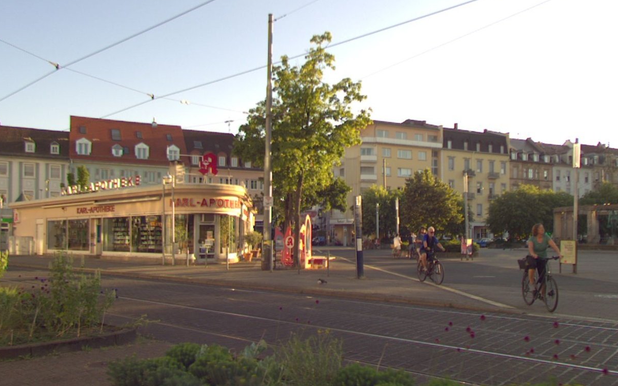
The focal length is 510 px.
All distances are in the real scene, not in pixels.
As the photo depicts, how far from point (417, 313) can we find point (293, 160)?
12959 millimetres

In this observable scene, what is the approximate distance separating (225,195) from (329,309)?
55.7 feet

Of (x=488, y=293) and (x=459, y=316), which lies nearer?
(x=459, y=316)

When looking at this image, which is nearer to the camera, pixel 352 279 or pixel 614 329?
pixel 614 329

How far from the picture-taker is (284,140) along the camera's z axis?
23.0m

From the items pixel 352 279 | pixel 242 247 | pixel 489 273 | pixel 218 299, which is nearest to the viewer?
pixel 218 299

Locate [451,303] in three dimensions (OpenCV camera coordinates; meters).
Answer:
(2.98, 2.25, 10.60)

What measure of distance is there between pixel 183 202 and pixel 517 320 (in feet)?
65.2

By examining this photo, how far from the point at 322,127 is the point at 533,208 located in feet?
165

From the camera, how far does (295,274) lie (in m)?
20.5

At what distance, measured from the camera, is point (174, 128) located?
255 feet

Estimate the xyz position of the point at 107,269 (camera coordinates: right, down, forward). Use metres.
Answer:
(-9.83, 3.63, 24.70)

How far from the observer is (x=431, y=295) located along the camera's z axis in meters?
13.4

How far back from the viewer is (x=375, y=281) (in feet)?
56.7

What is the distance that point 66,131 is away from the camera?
229 ft

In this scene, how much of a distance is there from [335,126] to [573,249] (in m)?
27.3

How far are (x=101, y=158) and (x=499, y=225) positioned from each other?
172 ft

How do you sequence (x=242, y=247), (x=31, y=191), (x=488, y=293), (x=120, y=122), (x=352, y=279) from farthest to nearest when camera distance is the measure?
1. (x=120, y=122)
2. (x=31, y=191)
3. (x=242, y=247)
4. (x=352, y=279)
5. (x=488, y=293)

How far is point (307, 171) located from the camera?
2443cm

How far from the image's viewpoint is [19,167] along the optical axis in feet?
208

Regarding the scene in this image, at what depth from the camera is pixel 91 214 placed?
105ft

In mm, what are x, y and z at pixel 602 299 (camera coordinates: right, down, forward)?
(7109, 2510, 12292)

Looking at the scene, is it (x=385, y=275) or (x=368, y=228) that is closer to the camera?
(x=385, y=275)
